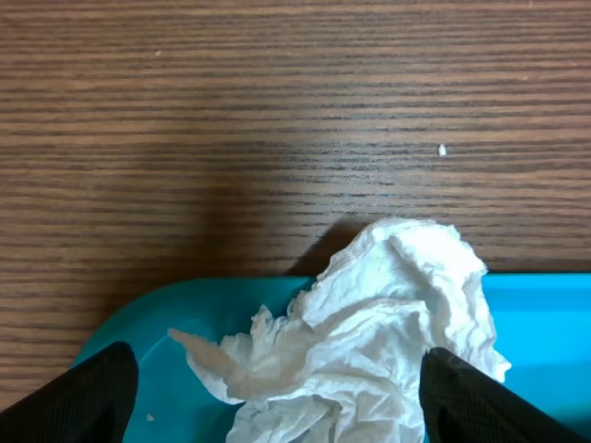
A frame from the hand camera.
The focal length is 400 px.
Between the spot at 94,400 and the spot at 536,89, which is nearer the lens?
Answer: the spot at 94,400
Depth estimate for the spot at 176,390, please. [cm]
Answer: ~12.7cm
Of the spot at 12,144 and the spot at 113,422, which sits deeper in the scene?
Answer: the spot at 12,144
